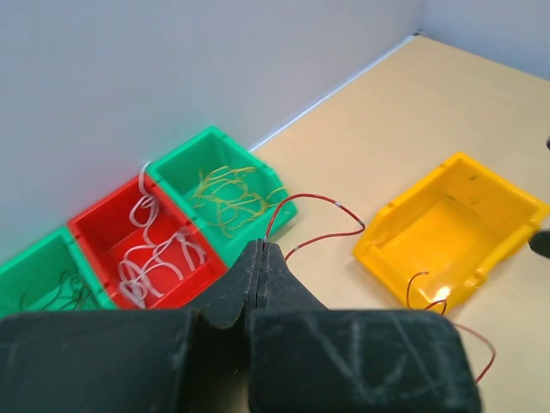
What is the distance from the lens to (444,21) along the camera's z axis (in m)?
0.674

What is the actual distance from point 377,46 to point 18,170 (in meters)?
0.622

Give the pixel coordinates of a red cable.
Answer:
[348, 212]

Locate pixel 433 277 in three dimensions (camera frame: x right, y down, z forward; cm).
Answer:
(18.9, 8.0, 40.4)

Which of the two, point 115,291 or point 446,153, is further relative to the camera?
point 446,153

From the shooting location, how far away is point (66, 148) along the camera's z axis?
0.379m

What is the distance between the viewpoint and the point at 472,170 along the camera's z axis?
402 mm

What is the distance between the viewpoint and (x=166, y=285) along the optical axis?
440 millimetres

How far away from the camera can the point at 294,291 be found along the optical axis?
0.090 m

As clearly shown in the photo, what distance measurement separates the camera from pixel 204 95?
0.460m

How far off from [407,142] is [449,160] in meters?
0.136

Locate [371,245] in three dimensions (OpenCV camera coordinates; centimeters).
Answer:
(11.0, 4.0, 39.2)

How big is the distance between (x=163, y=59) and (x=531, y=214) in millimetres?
452

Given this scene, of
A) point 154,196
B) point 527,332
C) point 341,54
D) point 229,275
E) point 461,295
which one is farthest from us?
point 341,54

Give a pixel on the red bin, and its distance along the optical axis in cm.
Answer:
(185, 288), 39.7 cm

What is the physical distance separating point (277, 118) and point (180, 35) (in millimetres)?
224

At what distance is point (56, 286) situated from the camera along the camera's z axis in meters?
0.453

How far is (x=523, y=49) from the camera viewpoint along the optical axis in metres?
0.600

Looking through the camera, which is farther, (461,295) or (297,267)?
(297,267)
